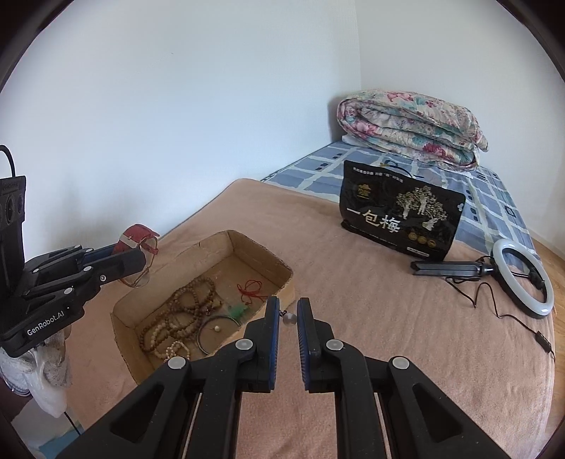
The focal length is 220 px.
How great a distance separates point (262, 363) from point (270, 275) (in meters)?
0.27

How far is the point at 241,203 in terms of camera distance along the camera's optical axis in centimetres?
55.1

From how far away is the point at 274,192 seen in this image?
1.893 feet

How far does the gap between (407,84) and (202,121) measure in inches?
50.26

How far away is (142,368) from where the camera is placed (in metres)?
0.21

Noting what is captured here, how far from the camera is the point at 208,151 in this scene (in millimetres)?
516

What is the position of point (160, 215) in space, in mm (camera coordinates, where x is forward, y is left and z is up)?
(471, 303, 74)

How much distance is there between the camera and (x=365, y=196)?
0.38m

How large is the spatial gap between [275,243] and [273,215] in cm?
10.0

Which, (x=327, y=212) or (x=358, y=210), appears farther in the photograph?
(x=327, y=212)

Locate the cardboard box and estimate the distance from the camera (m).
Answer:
[261,258], 0.345 m

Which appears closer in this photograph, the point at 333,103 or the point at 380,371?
the point at 380,371

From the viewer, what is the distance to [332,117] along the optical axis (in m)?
0.95

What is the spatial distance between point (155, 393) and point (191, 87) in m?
0.57

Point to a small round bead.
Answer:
(290,319)

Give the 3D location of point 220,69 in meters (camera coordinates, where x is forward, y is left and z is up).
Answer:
(0.414, 0.168, 0.464)

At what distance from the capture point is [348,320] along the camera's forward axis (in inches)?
11.55

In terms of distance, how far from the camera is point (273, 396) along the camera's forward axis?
0.718 ft

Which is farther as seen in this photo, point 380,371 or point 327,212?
point 327,212
